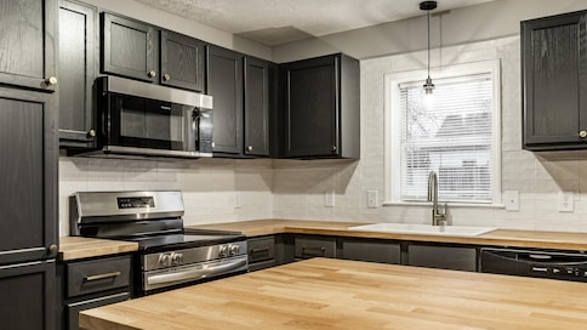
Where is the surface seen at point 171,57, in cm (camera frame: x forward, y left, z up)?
(344, 80, 70)

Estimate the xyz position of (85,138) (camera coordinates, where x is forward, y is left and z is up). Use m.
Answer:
(2.94, 1.16, 0.15)

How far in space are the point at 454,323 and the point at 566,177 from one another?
8.27 feet

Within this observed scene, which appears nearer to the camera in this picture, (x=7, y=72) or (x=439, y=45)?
(x=7, y=72)

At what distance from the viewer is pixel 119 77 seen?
3120 mm

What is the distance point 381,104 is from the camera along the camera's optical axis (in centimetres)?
411

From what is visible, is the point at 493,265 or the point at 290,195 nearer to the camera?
the point at 493,265

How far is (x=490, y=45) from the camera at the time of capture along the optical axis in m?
3.60

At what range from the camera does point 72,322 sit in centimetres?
249

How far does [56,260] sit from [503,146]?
283 centimetres

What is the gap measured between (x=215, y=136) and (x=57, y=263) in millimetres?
1559

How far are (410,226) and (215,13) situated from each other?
6.95ft

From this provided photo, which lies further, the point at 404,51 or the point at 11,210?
the point at 404,51

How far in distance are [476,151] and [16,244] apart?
115 inches

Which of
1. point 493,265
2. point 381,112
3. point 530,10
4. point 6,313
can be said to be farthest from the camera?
point 381,112

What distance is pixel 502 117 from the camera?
3.55 metres

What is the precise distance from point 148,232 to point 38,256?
1.09 meters

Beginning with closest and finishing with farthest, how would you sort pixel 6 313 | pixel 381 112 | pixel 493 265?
pixel 6 313, pixel 493 265, pixel 381 112

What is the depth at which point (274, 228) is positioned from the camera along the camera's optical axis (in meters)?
3.69

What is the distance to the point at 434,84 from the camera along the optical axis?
3855mm

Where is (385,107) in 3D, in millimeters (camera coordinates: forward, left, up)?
(4089, -726, 455)

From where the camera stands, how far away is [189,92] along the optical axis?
11.4 ft

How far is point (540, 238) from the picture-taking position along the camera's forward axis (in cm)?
283
